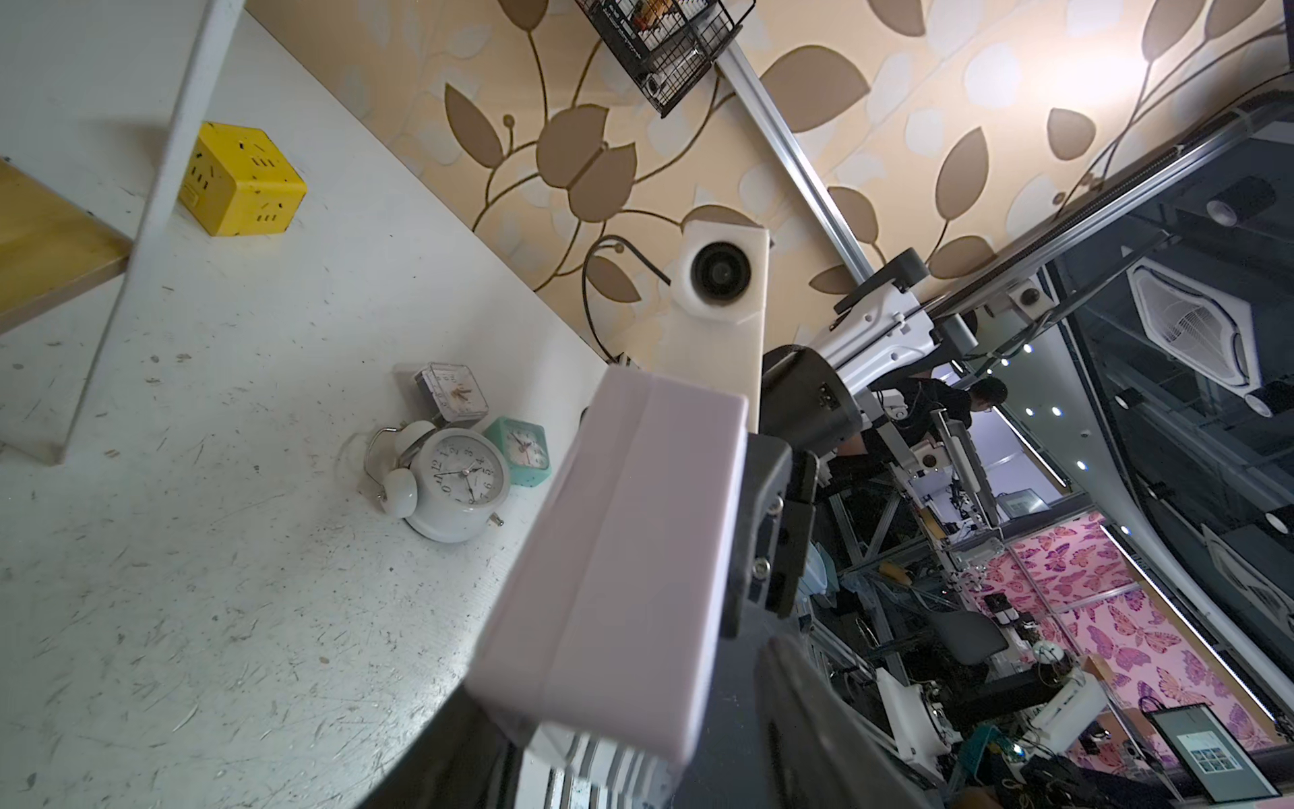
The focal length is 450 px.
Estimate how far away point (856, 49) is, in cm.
58.3
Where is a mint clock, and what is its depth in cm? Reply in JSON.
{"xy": [519, 436], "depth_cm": 48.4}
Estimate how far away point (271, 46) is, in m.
0.533
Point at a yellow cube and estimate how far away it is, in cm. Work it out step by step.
Location: (240, 192)
Edges: (228, 235), (262, 131)
Apparent span = √((262 − 228)² + (235 − 131)²) = 109 px
Real span ≈ 8.7 cm
Distance from the camera = focal length × real span / apparent span = 450 × 8.7 / 109 = 35.9 cm
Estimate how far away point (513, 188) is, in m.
0.708
